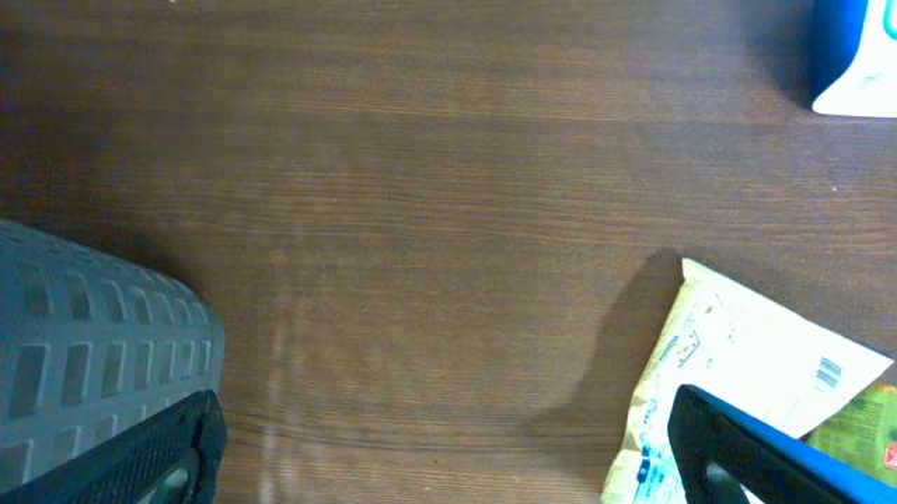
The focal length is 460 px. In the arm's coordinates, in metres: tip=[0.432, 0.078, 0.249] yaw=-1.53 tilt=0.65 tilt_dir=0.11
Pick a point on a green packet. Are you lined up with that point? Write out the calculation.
Green packet: at (855, 436)
Spot straight below the gripper: (464, 361)
Offset right in the image: about 0.250 m
Offset up in the image: about -0.041 m
Image right, in the arm's axes = (cos(yaw), sin(yaw)) = (cos(-1.53), sin(-1.53)) = (0.041, -0.999)
Image up, in the arm's axes = (-sin(yaw), cos(yaw)) = (0.999, 0.041)
Move = offset right * image right + offset up * image up = 0.250 * (0.041, -0.999) + (-0.041) * (0.999, 0.041) = (-0.031, -0.251) m
Goal = tip + move = (0.432, 0.078) + (-0.031, -0.251) = (0.401, -0.173) m
Length of the move = sqrt((-0.031)^2 + (-0.251)^2) = 0.253 m
Lined up (within 0.02 m)? 0.253 >= 0.02, so no
